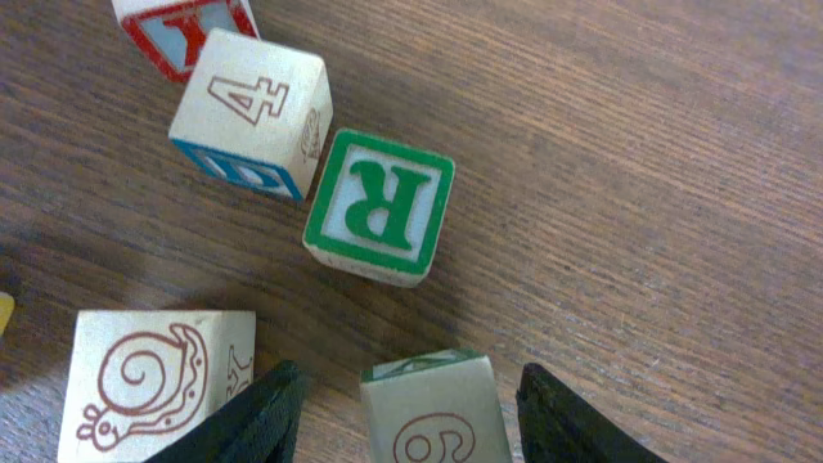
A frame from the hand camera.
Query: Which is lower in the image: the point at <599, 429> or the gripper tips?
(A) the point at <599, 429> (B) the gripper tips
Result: A
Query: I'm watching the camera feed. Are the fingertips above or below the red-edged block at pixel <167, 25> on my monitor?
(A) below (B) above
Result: A
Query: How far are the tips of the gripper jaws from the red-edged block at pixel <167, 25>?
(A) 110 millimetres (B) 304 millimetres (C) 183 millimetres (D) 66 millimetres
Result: A
